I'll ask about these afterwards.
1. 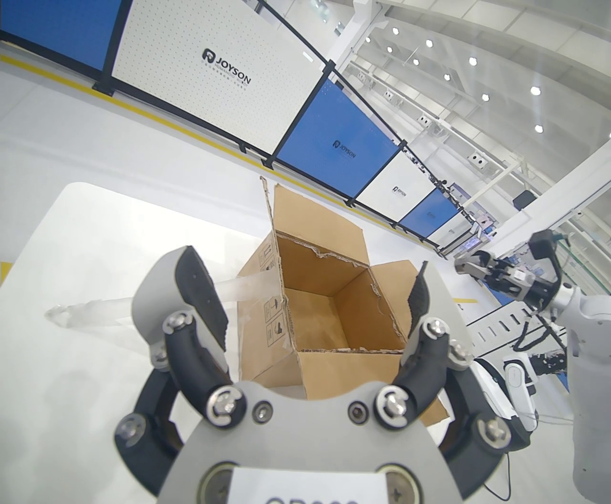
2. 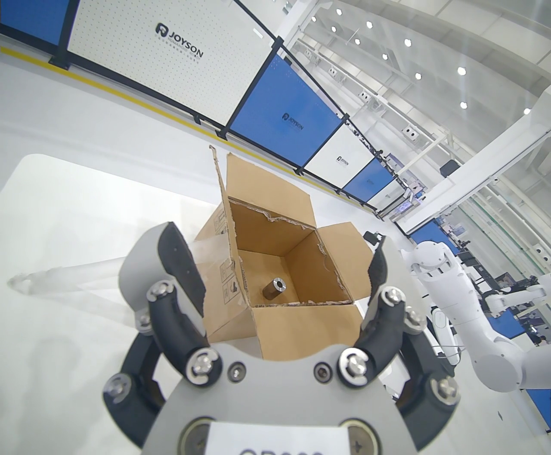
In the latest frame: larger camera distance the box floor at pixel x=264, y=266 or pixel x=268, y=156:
Pixel x=268, y=156
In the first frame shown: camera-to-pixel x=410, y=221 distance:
4.23 metres
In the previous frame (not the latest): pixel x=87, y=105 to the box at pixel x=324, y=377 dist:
2.25 metres
